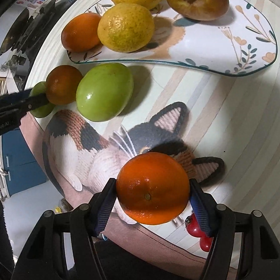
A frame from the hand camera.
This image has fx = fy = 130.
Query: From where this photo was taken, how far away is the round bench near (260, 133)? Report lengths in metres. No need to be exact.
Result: 0.09 m
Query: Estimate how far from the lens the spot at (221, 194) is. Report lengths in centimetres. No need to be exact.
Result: 11 cm
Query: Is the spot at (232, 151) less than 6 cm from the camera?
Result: no
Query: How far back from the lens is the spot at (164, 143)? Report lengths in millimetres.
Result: 133 mm
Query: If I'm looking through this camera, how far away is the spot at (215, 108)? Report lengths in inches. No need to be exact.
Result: 4 in
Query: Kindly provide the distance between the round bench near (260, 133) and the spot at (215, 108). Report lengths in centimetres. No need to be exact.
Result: 6 cm
